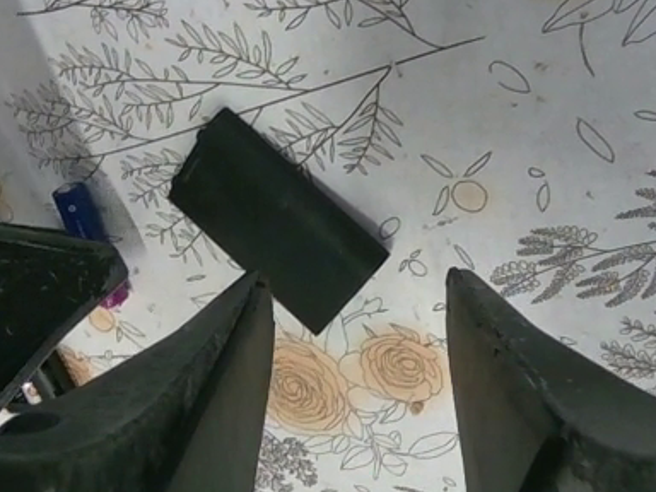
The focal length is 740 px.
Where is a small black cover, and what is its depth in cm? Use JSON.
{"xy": [241, 192], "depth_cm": 20.8}
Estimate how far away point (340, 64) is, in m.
0.187
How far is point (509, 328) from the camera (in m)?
0.108
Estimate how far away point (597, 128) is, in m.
0.170
